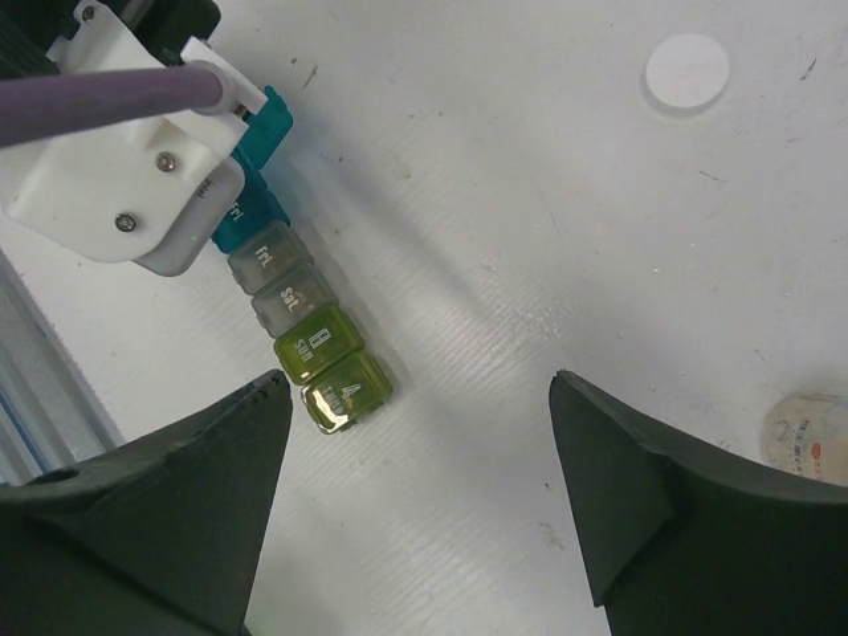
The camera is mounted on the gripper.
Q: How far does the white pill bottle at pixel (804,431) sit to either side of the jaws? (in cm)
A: 15.2 cm to the right.
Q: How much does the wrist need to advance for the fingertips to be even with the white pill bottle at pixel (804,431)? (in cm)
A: 1.4 cm.
